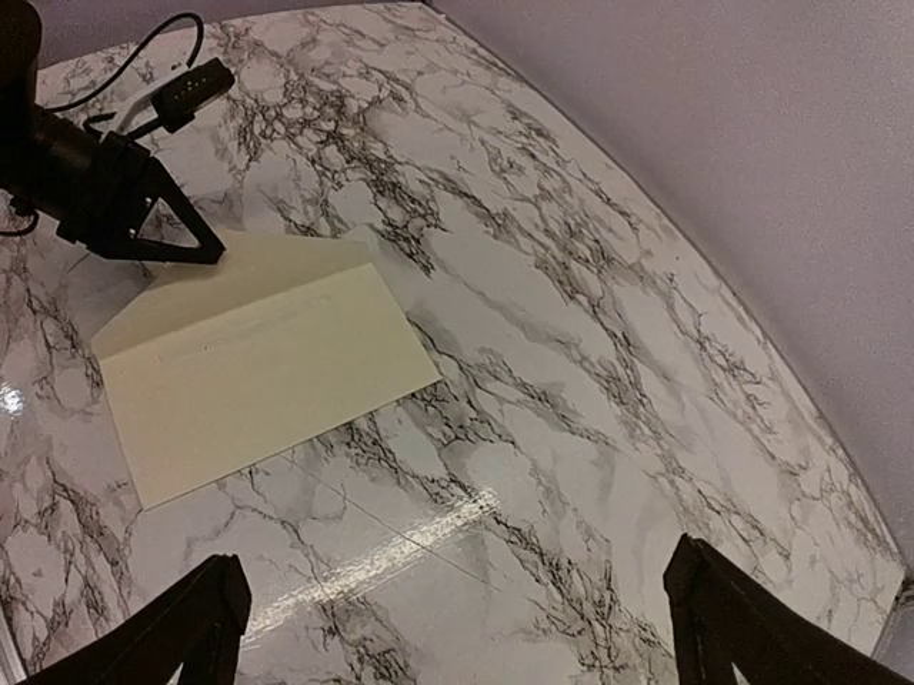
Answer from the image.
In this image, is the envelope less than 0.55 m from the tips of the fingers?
Yes.
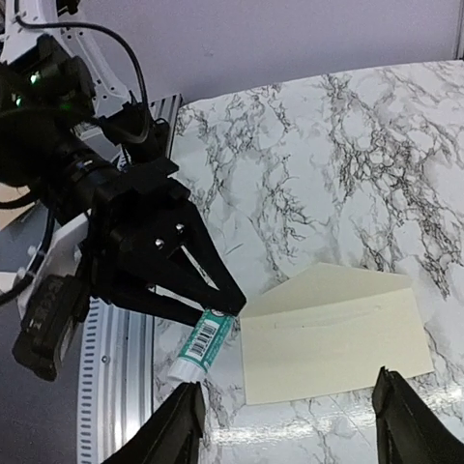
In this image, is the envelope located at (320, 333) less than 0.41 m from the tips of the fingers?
Yes.
